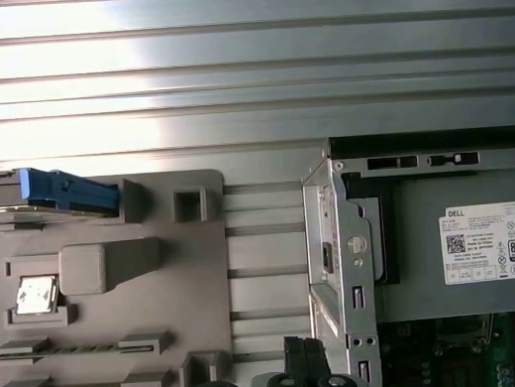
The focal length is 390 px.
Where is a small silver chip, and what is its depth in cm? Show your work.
Pixel: (34, 295)
Opposite edges: (17, 294), (55, 294)
Apparent size = 55 - 17 = 38 px
True size ≈ 3.4 cm
Distance = focal length · true size / apparent size = 390 · 3.4 / 38 = 34.9 cm
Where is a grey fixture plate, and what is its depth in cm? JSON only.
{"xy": [197, 261], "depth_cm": 36.8}
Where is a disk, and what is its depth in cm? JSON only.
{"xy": [57, 189], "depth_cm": 23.4}
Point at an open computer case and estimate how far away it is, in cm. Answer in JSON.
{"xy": [342, 261], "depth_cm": 20.2}
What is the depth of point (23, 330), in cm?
36.1
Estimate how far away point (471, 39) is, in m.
0.386
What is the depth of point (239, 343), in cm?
37.0
